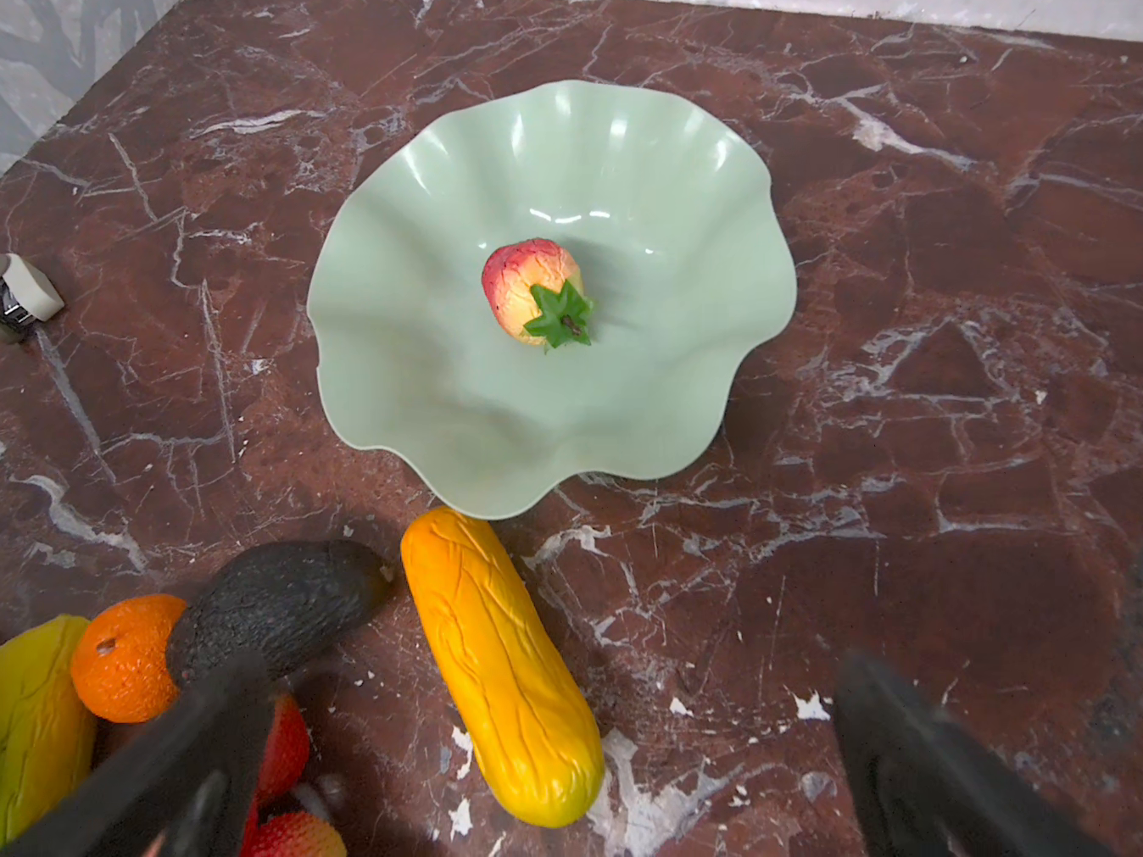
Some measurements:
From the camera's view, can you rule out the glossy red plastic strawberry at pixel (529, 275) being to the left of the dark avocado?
yes

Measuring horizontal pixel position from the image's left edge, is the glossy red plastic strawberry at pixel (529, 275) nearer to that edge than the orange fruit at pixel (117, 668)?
no

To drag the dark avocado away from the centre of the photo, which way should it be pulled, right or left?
left

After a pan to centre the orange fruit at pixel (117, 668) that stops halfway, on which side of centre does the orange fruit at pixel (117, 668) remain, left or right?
left

